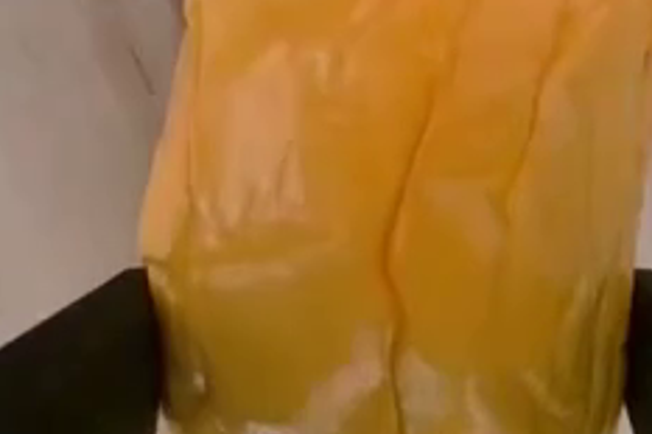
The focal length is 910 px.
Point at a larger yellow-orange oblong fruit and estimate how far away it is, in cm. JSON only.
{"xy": [407, 152], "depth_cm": 8.3}
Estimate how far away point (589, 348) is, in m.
0.09
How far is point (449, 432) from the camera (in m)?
0.09
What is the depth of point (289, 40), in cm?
8.5
